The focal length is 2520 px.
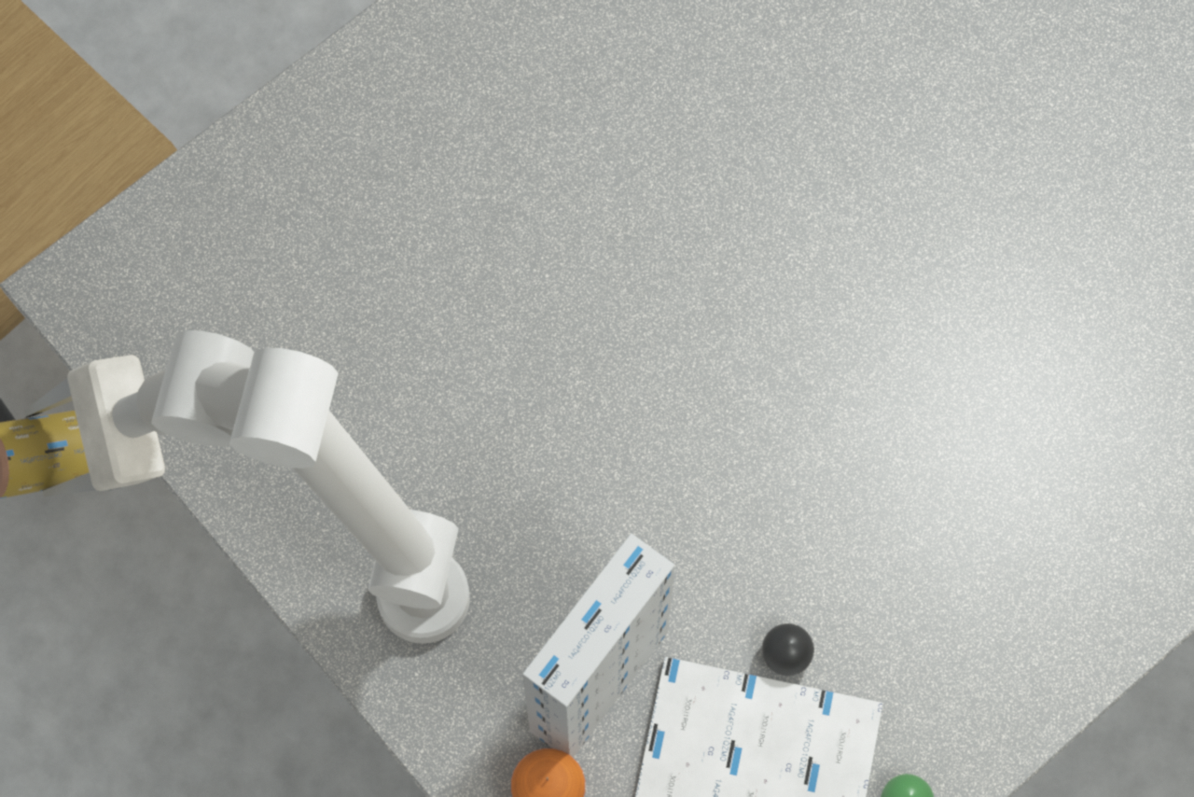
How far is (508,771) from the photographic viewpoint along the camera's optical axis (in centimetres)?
270.2

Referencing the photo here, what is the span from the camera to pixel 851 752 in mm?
2693

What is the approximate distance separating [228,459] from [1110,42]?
114.1cm

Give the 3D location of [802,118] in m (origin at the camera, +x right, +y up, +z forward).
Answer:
(0.240, 0.327, 2.948)

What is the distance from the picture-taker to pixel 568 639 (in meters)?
2.455

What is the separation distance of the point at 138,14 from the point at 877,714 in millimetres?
1938

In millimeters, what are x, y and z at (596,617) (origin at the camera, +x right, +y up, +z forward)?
(0, -214, 2463)

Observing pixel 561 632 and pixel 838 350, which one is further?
pixel 838 350

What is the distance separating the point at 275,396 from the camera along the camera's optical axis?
2159 millimetres

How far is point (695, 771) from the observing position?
268.7 cm

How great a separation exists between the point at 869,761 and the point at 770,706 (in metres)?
0.121

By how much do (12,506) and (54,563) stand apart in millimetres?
112

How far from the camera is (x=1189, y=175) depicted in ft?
9.595

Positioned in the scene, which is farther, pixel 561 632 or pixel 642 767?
pixel 642 767

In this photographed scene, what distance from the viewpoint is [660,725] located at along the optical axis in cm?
270.3

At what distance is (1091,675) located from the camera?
8.972 feet

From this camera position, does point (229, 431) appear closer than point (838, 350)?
Yes
